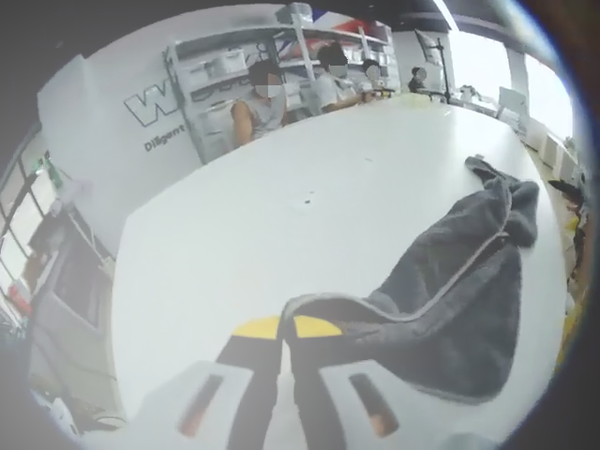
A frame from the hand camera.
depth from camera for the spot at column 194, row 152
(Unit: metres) 2.51 meters
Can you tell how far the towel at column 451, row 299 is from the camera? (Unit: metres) 0.14 meters
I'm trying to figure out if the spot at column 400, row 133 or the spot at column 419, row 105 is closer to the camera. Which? the spot at column 400, row 133
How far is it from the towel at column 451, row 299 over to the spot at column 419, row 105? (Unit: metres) 1.58 meters
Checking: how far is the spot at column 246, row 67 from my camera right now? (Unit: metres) 1.70 meters
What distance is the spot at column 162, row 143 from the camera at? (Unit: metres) 2.16 meters
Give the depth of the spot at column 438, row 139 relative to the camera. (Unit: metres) 0.53 meters
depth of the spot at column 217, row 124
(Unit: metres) 1.74 meters
